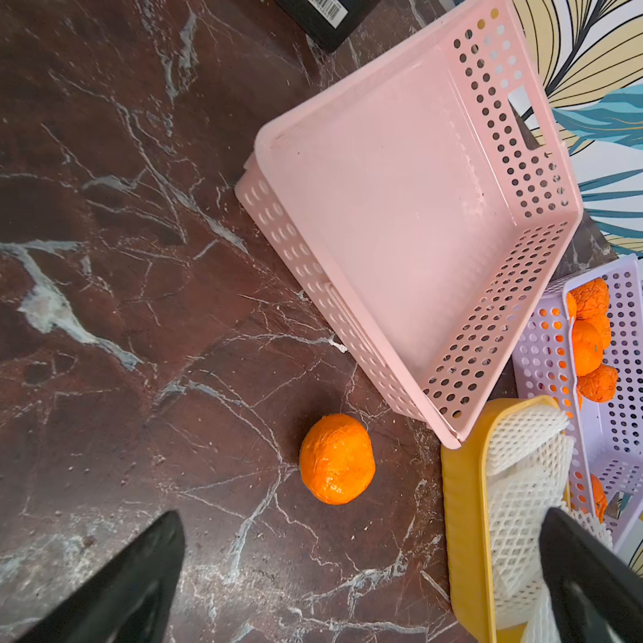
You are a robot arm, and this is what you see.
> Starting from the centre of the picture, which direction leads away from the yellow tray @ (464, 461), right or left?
Left.
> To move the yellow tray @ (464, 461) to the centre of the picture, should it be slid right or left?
Left.
